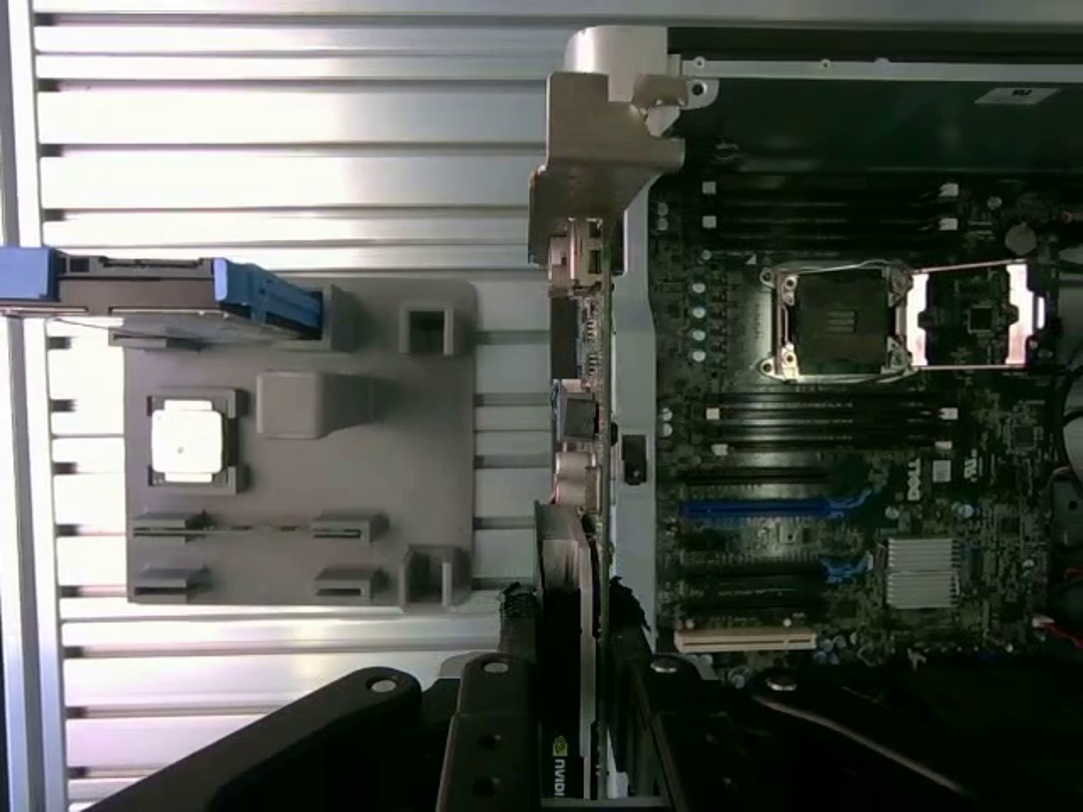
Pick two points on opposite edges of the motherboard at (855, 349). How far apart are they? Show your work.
True size ≈ 30.5 cm
Edges: (840, 662), (864, 175)
Apparent size = √((864 - 840)² + (662 - 175)²) = 488 px
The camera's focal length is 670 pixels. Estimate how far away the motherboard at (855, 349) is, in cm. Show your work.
Distance = focal length · true size / apparent size = 670 · 30.5 / 488 = 41.9 cm
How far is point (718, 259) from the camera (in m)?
0.409
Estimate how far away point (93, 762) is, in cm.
43.1
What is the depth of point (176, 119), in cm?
41.6
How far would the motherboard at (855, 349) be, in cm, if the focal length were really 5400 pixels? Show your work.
Distance = focal length · true size / apparent size = 5400 · 30.5 / 488 = 337.5 cm
